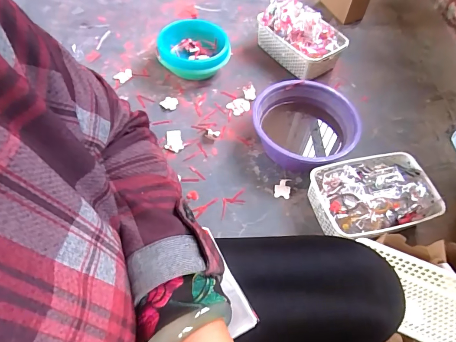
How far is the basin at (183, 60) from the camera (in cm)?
113.6
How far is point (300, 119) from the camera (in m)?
0.913
